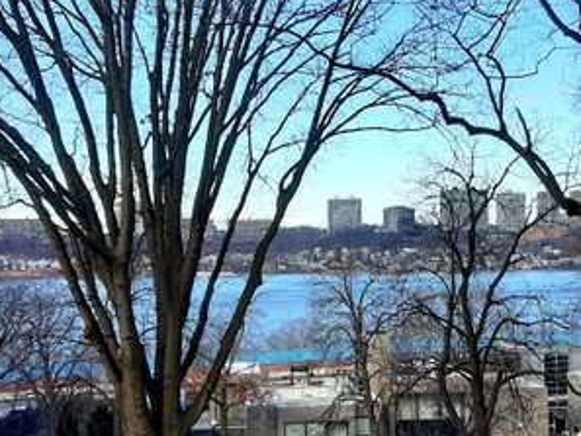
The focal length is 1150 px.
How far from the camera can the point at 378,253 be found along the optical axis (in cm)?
2410

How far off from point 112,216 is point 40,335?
88.6ft

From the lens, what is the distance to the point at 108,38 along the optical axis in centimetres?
636

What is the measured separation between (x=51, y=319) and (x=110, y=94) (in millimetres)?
35594

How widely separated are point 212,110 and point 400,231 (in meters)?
14.1

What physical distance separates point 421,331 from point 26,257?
2226 centimetres

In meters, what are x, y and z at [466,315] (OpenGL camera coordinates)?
(2.59, -1.44, -16.93)

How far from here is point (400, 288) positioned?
26.3 meters

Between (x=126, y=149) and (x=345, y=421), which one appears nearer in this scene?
(x=126, y=149)

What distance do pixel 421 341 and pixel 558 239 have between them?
73.3 ft

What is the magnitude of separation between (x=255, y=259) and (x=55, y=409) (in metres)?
30.7

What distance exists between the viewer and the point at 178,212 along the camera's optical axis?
7.02 metres

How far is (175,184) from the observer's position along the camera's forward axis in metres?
6.93

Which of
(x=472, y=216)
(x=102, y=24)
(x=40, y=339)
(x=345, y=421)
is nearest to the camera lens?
(x=102, y=24)

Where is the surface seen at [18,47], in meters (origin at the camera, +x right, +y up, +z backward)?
(-1.54, 0.97, -6.57)

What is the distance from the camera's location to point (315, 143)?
734 centimetres

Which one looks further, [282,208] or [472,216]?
[472,216]

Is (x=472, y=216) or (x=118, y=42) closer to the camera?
(x=118, y=42)

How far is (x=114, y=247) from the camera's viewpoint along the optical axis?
6.83 m

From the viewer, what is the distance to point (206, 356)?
154ft

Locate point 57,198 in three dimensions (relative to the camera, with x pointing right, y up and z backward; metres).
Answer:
(-1.33, 0.11, -6.63)

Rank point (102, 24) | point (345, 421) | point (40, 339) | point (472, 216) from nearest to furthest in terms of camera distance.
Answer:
point (102, 24), point (472, 216), point (40, 339), point (345, 421)

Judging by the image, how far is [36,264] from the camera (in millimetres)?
15928
